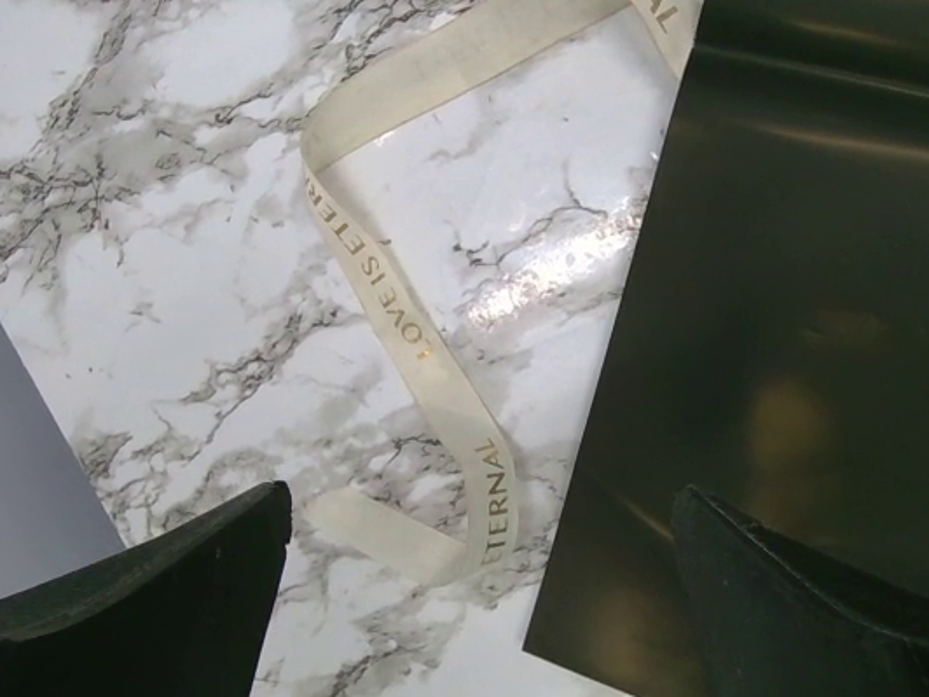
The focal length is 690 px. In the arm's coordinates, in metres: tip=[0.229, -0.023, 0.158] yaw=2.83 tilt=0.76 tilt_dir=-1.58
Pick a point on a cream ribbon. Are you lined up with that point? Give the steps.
Cream ribbon: at (512, 27)
Going straight down, the gripper lands at: (586, 406)
Error right in the image ~ -0.031 m
Error up in the image ~ 0.151 m
Image right, in the arm's axes = (cos(yaw), sin(yaw)) = (cos(2.83), sin(2.83)) = (-0.952, 0.307)
Image up, in the arm's axes = (-sin(yaw), cos(yaw)) = (-0.307, -0.952)
Move = error right * image right + error up * image up = -0.031 * (-0.952, 0.307) + 0.151 * (-0.307, -0.952) = (-0.017, -0.153) m
Goal = tip + move = (0.229, -0.023) + (-0.017, -0.153) = (0.212, -0.176) m
Length of the move = sqrt((-0.017)**2 + (-0.153)**2) = 0.154 m
Lined up (within 0.02 m)? 0.154 >= 0.02, so no
